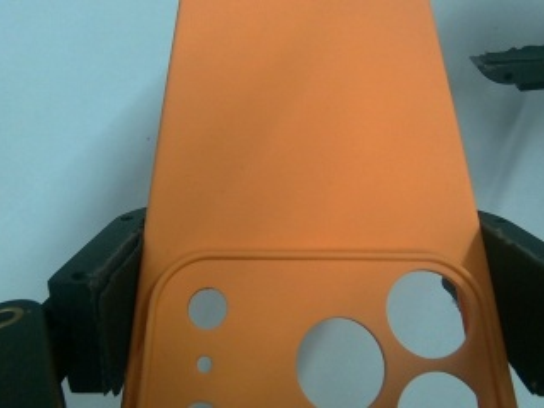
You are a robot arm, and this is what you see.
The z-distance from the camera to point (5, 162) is 177 millimetres.
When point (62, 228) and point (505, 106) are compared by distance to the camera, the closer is point (62, 228).
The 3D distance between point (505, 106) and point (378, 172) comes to 188 millimetres.
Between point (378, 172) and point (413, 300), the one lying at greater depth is point (413, 300).
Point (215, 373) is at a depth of 65 millimetres.
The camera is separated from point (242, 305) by 68 millimetres.
